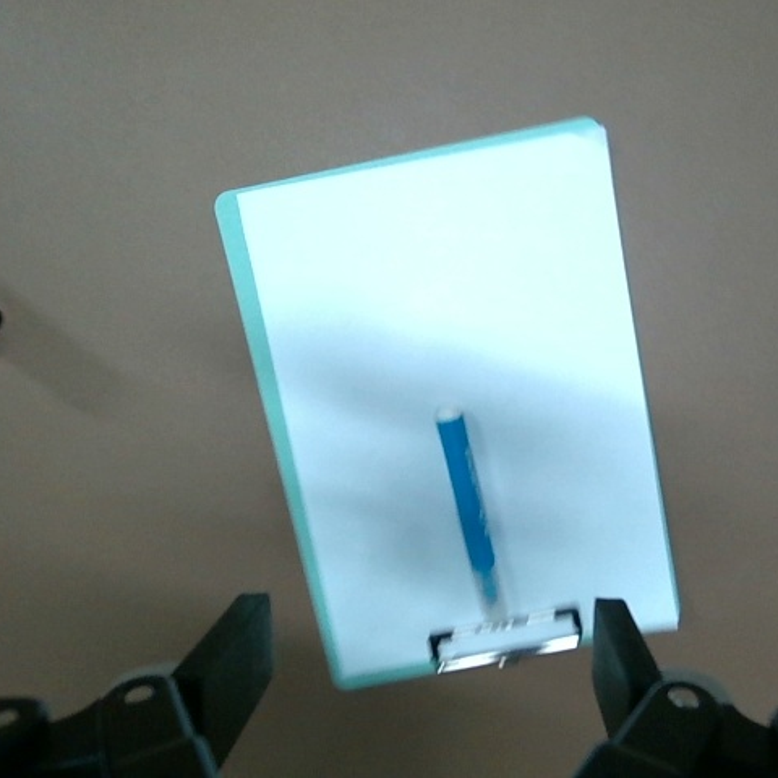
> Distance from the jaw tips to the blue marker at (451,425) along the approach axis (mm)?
204 mm
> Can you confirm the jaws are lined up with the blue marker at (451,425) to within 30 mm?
yes
